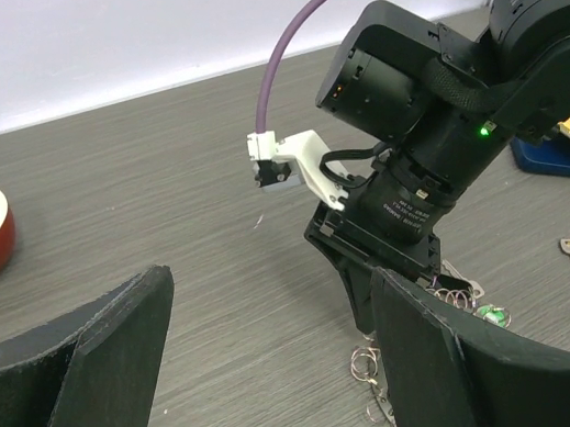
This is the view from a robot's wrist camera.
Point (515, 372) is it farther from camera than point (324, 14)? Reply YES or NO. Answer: NO
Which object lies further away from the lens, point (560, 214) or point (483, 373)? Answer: point (560, 214)
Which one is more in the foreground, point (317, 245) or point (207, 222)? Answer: point (317, 245)
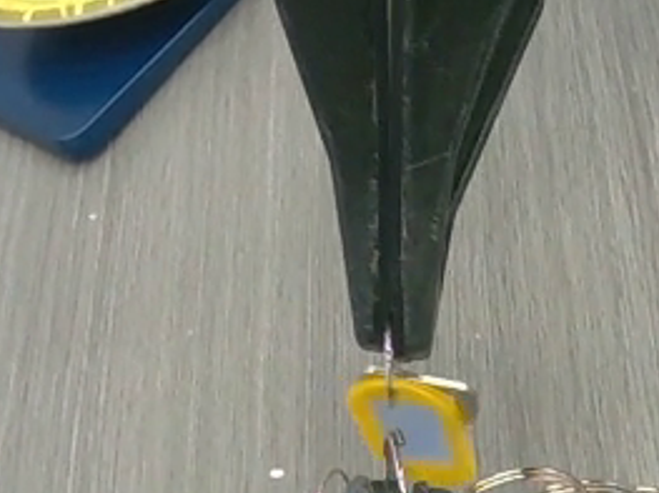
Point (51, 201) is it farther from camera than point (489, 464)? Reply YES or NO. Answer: YES
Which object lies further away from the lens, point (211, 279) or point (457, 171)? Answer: point (211, 279)
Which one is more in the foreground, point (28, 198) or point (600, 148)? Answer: point (600, 148)
